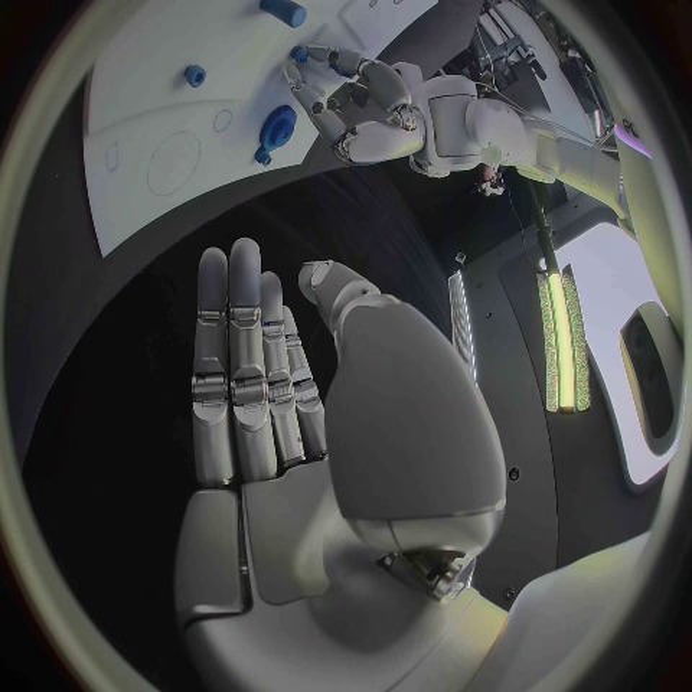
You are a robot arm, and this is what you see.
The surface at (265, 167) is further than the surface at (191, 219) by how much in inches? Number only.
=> 2.9
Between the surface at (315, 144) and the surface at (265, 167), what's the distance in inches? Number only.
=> 5.9
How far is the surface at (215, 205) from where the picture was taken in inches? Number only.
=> 8.8
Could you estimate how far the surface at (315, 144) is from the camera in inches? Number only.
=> 13.5
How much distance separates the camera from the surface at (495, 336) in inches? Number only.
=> 72.3
